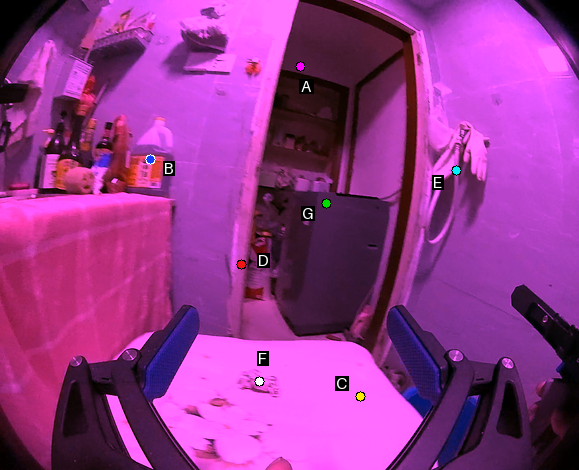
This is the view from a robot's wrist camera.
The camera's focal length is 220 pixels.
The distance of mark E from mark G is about six hundred sixty-nine millimetres.
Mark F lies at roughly two hundred seventy-five millimetres from the camera.
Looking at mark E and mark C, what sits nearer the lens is mark C.
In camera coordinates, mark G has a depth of one thousand one hundred twenty-five millimetres.
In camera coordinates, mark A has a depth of one thousand six hundred fourteen millimetres.
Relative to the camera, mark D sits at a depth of seven hundred thirty-four millimetres.
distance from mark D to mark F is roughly four hundred ninety-two millimetres
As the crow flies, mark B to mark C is seven hundred forty millimetres.
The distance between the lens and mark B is five hundred ten millimetres.
